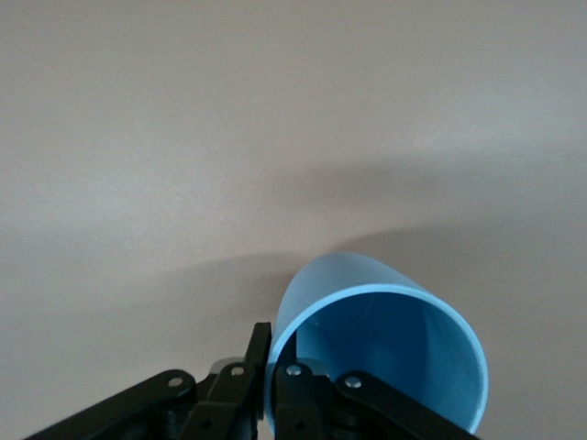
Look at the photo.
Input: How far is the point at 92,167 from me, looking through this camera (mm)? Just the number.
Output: 243
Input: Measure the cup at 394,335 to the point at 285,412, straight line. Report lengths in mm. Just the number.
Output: 124
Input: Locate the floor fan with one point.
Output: Floor fan not found.
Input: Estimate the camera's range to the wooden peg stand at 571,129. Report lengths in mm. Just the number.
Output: Wooden peg stand not visible.
